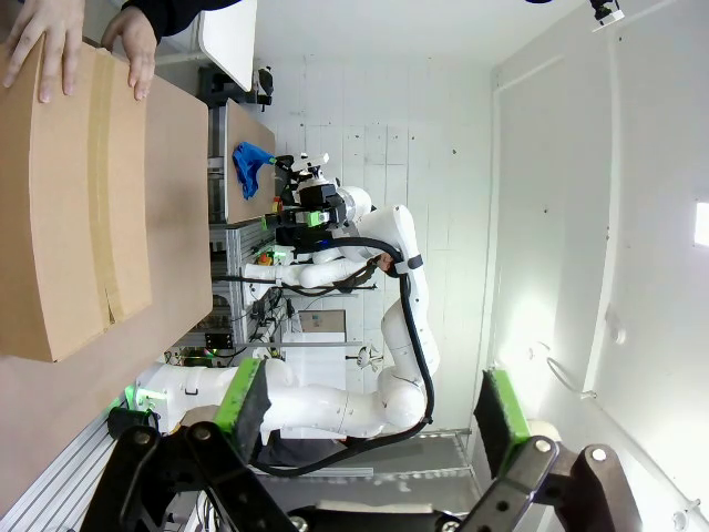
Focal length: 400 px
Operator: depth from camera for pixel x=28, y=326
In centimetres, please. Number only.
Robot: 31.8
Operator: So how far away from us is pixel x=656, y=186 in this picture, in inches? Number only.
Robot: 54.8
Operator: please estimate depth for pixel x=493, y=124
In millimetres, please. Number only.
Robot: 3178
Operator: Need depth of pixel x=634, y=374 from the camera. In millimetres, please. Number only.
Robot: 1536
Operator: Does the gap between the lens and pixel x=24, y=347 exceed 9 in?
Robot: Yes.
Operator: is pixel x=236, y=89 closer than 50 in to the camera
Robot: No.
